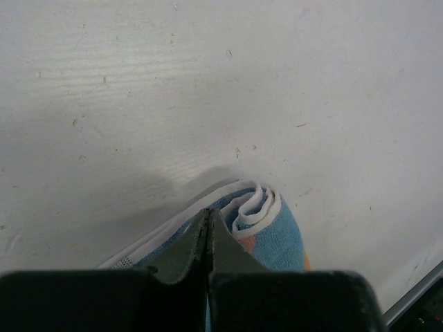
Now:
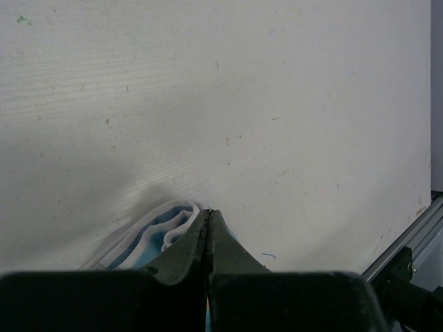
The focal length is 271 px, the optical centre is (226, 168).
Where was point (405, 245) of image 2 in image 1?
[441, 277]
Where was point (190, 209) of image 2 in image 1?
hidden
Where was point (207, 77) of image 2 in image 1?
[216, 69]
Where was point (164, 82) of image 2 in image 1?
[157, 73]
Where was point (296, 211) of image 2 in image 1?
[318, 238]
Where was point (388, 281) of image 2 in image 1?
[420, 320]
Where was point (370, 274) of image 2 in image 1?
[399, 310]
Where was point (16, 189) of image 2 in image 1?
out of view
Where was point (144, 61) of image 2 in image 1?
[130, 43]
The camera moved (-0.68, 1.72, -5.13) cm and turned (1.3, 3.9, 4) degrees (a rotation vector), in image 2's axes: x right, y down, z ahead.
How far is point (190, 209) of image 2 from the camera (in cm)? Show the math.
Match in image 1: hidden, so can't triangulate
Estimated depth ≈ 22.3 cm
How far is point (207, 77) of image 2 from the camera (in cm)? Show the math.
Match in image 1: (216, 69)
Lens distortion: small
Corrected for the turn = (216, 69) rotated by (-1.3, -3.9, -4) degrees = (191, 77)
Shift in x = 191 - 207 = -16 px
Pixels from centre = 191 - 226 = -35 px
Depth = (focal length * move right - pixels from centre * move ahead) / shift = (271 * (-0.68) - (-35) * (-5.13)) / (-16) = (-184.28 - 179.55) / (-16) = -363.83 / (-16) = 22.7 cm
